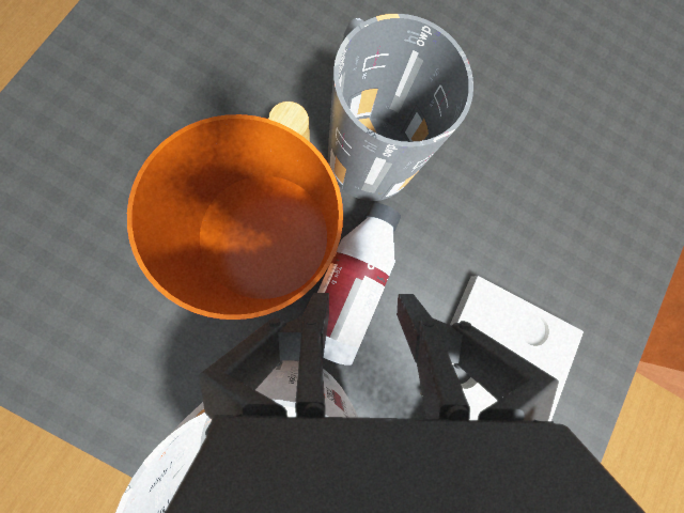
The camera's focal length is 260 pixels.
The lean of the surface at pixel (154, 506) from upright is 1°.
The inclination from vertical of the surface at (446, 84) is 0°.
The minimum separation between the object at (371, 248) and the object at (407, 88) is 0.5 inches.
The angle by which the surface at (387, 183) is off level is 90°.
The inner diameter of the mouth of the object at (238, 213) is 5.0 inches.
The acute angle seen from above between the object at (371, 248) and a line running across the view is 66°.
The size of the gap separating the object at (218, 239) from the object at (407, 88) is 0.8 inches.
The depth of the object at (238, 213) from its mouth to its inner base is 3.2 inches.
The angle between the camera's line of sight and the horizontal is 82°.
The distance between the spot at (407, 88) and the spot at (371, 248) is 5.5 inches.
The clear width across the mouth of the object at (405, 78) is 3.3 inches.
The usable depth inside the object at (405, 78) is 4.0 inches.
